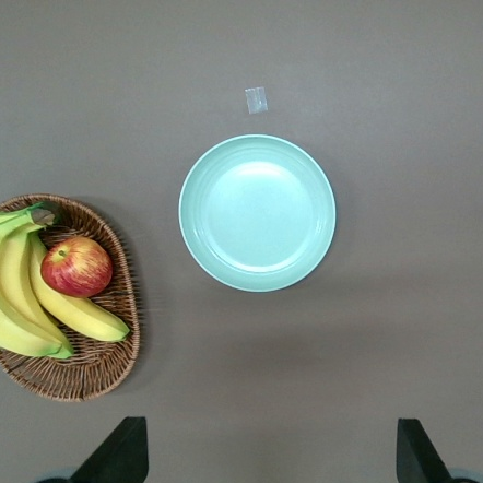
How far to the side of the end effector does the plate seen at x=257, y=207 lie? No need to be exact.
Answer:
Left: 5 cm
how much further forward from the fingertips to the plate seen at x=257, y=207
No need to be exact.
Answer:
40 cm
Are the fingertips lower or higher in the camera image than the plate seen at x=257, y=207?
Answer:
Lower
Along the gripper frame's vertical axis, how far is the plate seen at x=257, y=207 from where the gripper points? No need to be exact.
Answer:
Up: 11 cm
